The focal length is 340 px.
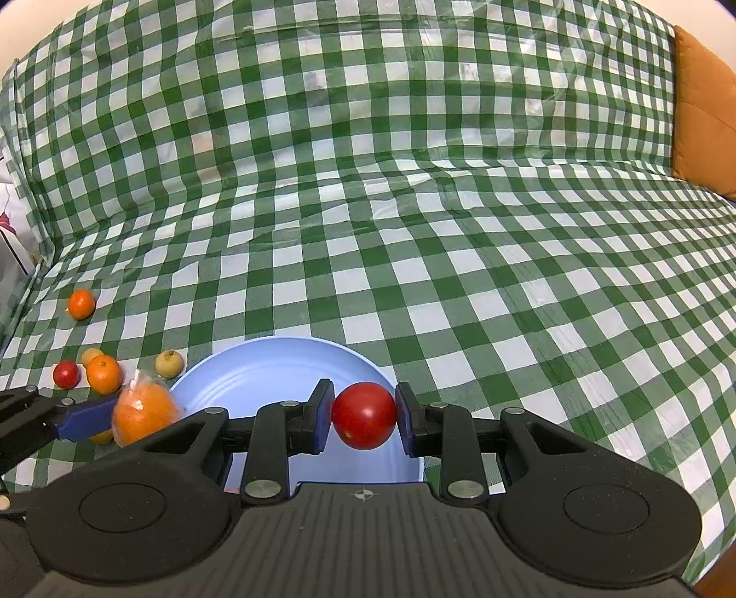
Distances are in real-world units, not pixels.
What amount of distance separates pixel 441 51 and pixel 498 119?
153 mm

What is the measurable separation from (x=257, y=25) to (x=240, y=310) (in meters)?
0.42

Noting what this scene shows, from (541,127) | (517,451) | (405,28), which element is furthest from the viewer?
(541,127)

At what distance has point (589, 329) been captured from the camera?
28.3 cm

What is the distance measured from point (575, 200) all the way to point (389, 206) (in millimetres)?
300

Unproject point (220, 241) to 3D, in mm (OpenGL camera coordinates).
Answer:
(-188, 86, -410)

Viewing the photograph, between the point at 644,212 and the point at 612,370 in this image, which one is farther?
the point at 644,212

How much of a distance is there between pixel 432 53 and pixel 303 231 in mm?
351

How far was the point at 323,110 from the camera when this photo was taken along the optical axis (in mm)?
455

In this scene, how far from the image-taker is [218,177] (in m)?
0.48

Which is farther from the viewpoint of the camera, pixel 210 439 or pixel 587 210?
pixel 587 210

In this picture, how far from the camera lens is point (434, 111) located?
480mm

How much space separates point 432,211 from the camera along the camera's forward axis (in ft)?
1.37

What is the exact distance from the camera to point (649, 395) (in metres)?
0.22

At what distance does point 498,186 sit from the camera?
0.45 m

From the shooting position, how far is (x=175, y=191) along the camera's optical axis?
471mm

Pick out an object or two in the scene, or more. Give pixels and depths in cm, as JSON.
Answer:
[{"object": "red tomato", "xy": [365, 415], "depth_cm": 12.7}]

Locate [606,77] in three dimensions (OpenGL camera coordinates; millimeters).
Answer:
(486, 465, -446)
